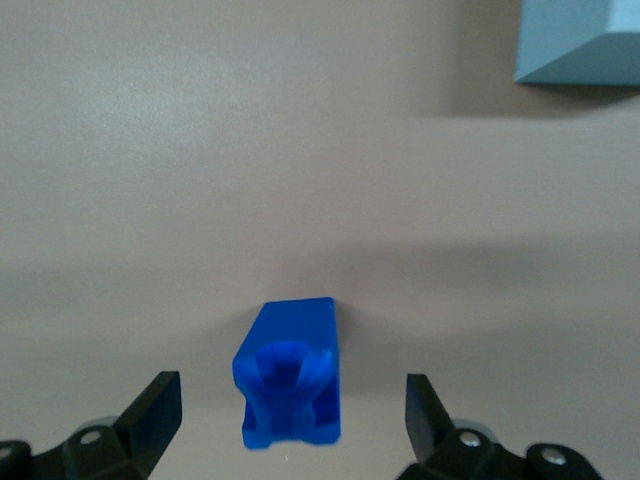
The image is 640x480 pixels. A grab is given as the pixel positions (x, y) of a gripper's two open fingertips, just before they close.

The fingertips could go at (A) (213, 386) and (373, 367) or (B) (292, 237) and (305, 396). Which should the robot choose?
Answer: A

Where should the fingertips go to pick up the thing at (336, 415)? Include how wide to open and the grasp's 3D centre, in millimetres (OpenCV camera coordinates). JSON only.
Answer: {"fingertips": [[227, 381], [361, 371]], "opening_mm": 68, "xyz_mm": [-15, 68, 193]}

